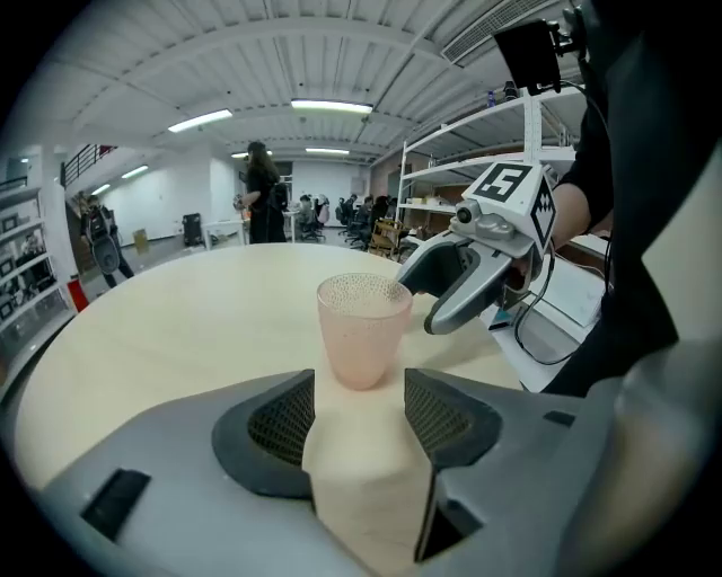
At what distance from the camera does the cup appear? Give it in inches. Digits only.
Answer: 4.7
Range to the person located at <261, 191>? Give it in inches. Digits only.
Answer: 55.1
Find the distance between the point at <476, 263> and the camera. Give it in inches. Digits only.
Answer: 5.7
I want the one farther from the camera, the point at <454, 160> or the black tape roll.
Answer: No black tape roll visible
